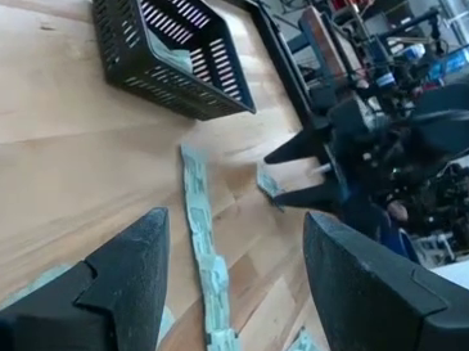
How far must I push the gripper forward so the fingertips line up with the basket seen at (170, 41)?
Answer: ~0.334 meters
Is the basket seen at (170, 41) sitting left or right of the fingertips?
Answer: left
